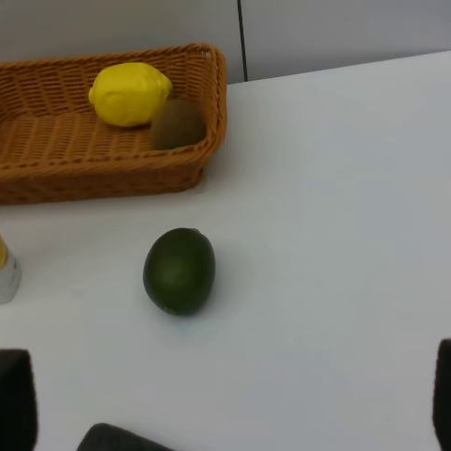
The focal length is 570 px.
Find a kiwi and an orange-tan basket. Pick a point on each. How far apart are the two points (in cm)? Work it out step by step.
Kiwi: pixel (178, 123), depth: about 53.1 cm
Orange-tan basket: pixel (56, 178), depth: about 51.5 cm
Gap across the image: about 12.0 cm
Depth gap = 53.1 - 51.5 = 1.6 cm
Straight-line distance = sqrt(gap across the image^2 + depth gap^2) = sqrt(12.0^2 + 1.6^2) = 12.1 cm
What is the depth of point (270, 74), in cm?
68.4
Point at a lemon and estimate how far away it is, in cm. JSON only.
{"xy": [130, 94], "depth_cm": 57.0}
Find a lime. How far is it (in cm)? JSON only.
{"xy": [179, 271], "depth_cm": 43.0}
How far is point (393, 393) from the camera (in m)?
0.40
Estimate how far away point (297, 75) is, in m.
0.66
